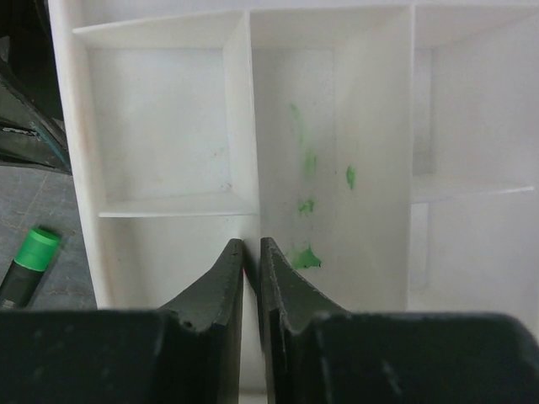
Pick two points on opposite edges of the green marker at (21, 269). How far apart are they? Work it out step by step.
True size ≈ 2.7 cm
Endpoints: (11, 264), (40, 279)
Size in the image = √((40 − 11)² + (279 − 264)²) = 33 px
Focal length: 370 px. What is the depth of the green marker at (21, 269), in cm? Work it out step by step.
Distance from the camera = focal length × true size ÷ size in the image = 370 × 2.7 ÷ 33 = 30.3 cm
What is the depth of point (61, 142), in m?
0.225
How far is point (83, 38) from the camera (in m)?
0.131
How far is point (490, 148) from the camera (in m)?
0.167
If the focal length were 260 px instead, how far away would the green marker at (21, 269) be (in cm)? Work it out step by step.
Distance from the camera = focal length × true size ÷ size in the image = 260 × 2.7 ÷ 33 = 21.3 cm
